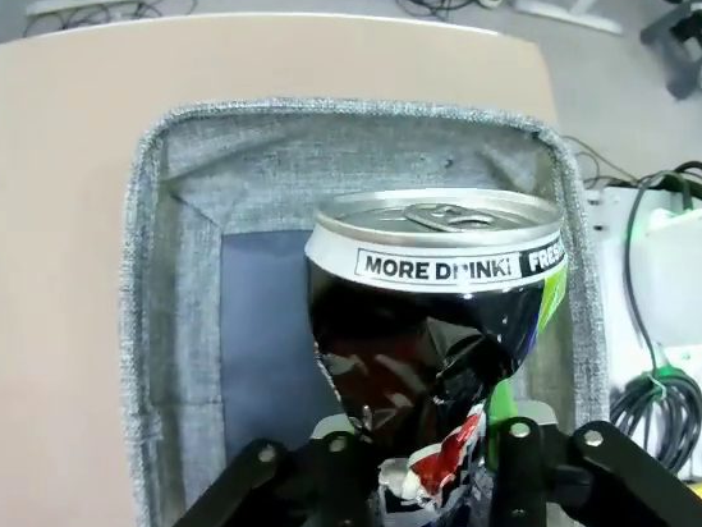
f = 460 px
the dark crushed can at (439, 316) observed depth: 9 cm
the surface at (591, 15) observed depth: 145 cm
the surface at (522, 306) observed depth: 9 cm
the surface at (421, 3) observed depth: 133 cm
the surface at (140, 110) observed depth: 29 cm
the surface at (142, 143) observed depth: 19 cm
